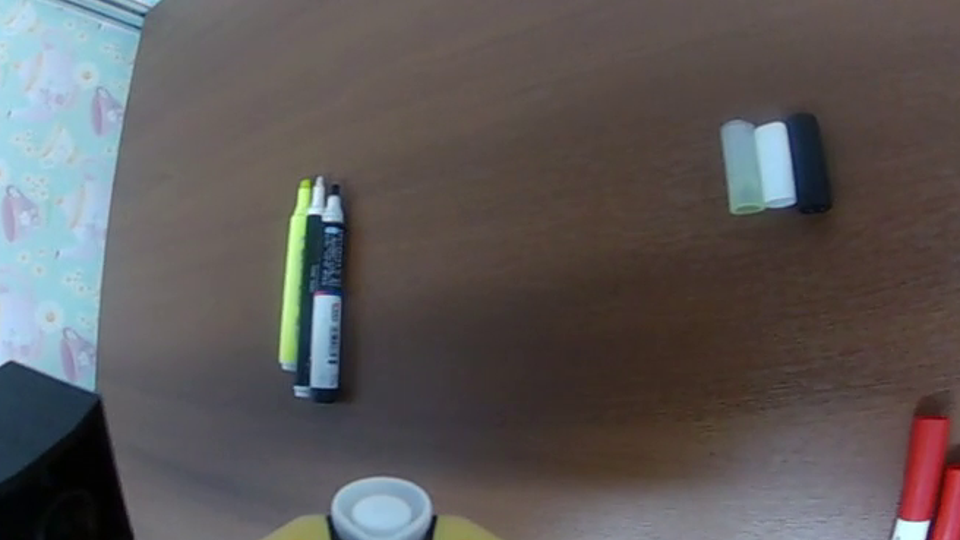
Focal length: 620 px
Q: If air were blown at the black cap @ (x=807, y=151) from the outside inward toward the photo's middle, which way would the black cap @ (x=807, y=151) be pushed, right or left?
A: left
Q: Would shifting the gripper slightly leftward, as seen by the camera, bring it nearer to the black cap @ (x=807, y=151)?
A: no
